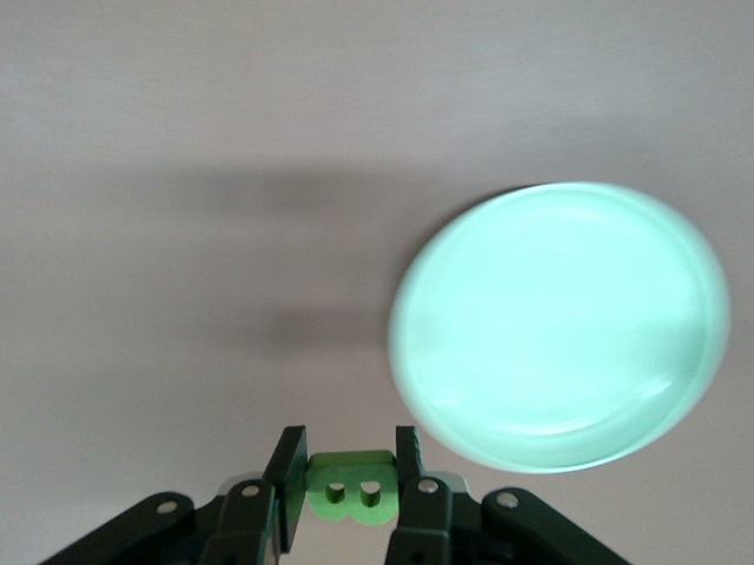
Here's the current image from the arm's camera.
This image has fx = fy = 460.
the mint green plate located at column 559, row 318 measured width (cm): 21.7
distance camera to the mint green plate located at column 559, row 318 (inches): 11.9
